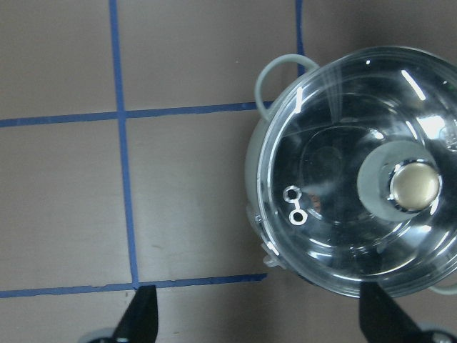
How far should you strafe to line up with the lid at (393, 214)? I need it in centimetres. right: 12.6
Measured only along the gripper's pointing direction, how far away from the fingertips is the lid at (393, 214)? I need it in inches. 4.8
